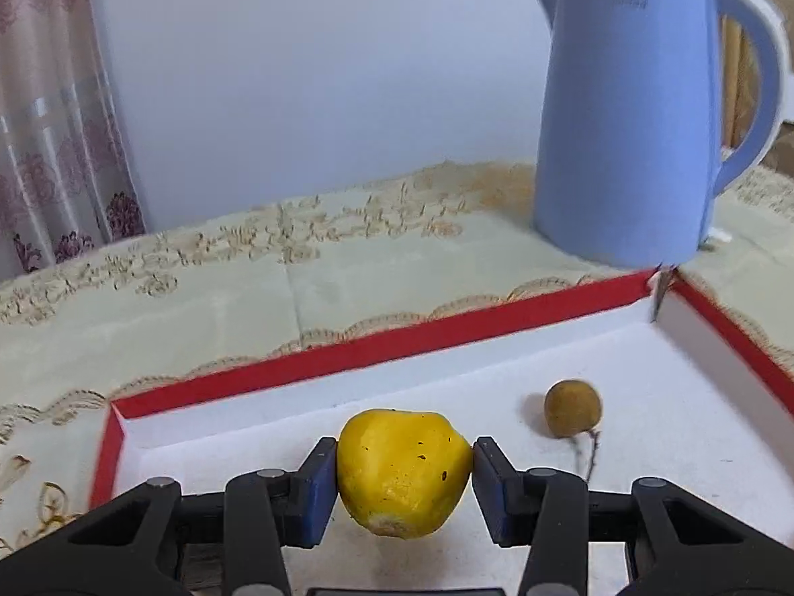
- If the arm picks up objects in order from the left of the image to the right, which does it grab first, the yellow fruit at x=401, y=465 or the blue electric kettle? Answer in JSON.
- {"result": "the yellow fruit"}
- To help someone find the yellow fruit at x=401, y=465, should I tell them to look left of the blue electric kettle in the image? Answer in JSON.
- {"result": "yes"}
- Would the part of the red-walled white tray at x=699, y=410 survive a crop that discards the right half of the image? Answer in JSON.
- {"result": "no"}
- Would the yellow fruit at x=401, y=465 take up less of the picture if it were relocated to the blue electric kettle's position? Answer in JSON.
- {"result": "yes"}
